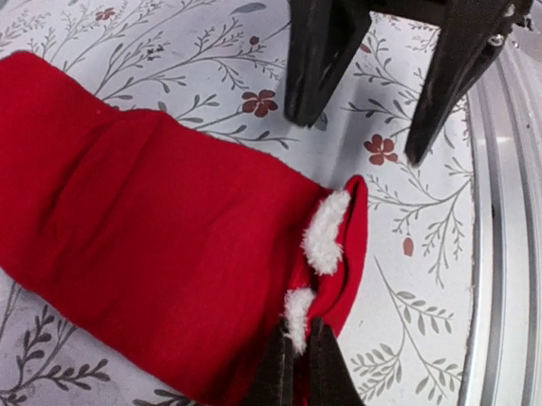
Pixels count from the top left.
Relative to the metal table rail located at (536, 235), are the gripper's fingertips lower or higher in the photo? In the photo, the gripper's fingertips appear lower than the metal table rail located at (536, 235).
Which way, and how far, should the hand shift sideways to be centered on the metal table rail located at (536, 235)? The left/right gap between the gripper fingers and the metal table rail located at (536, 235) measures 13.7 cm to the right.
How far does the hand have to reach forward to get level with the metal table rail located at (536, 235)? Measured along the approach axis, the fingertips are short of the metal table rail located at (536, 235) by 6.0 cm.
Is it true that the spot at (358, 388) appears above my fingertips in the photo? No.
